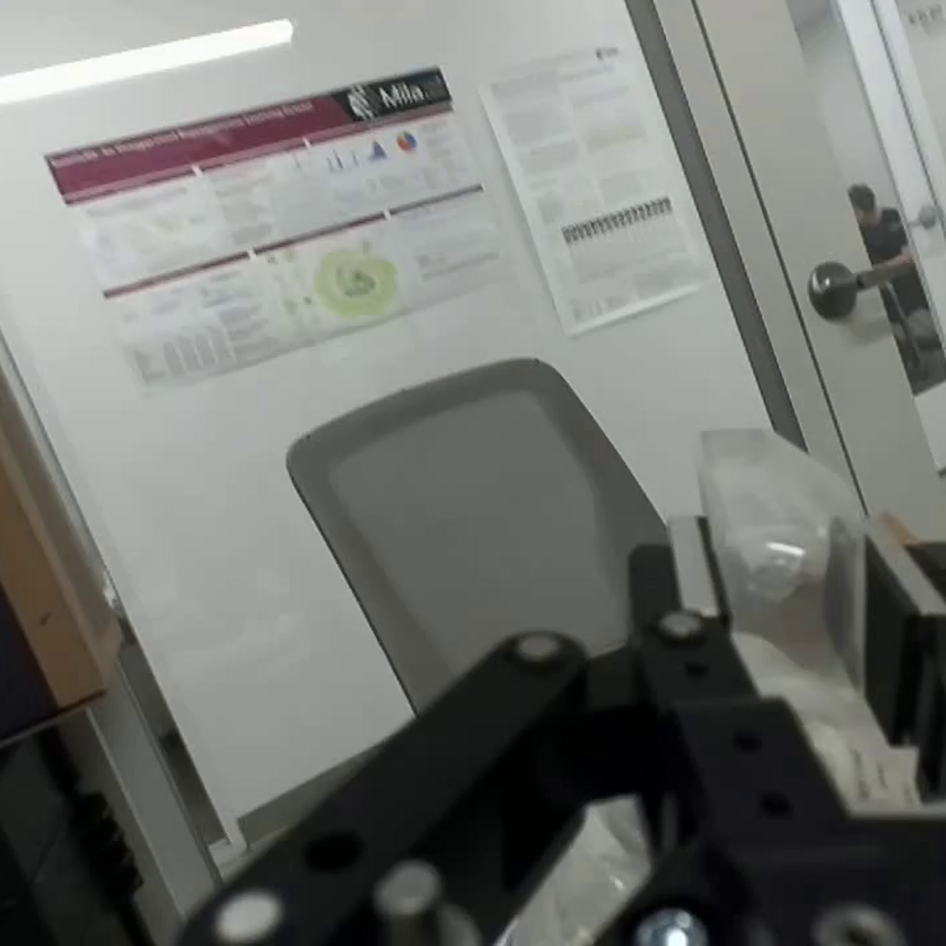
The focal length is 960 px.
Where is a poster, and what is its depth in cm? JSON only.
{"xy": [287, 221], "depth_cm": 193.8}
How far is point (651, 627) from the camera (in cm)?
12.8
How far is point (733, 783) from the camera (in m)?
0.091
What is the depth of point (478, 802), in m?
0.097
